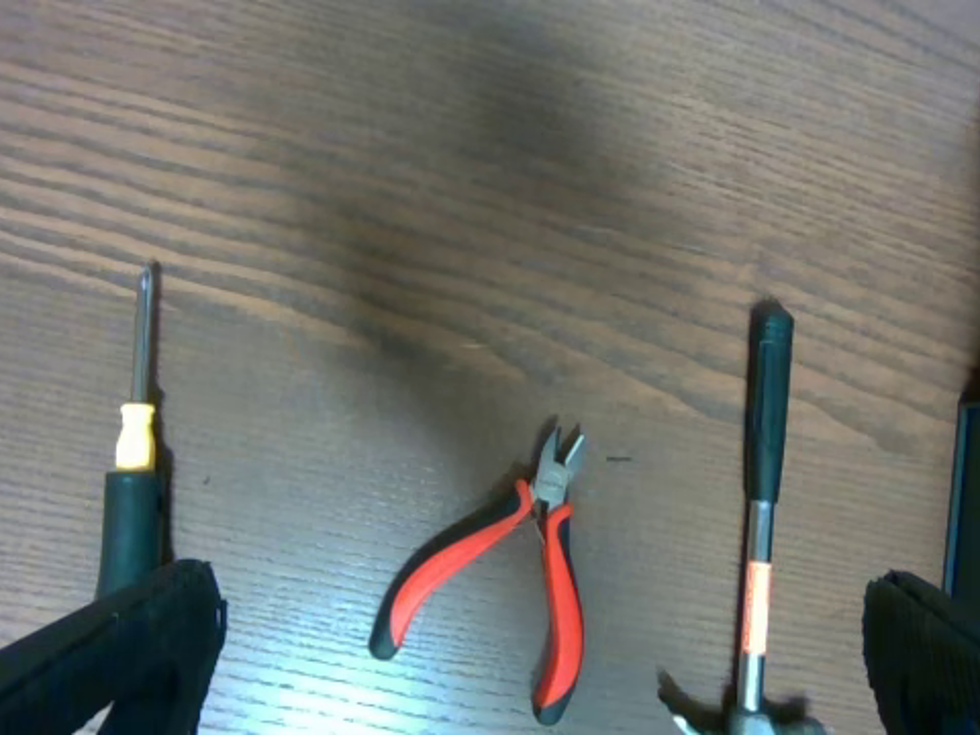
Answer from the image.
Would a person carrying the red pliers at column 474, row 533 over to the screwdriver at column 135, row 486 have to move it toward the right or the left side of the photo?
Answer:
Left
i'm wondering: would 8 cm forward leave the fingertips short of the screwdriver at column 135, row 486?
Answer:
Yes
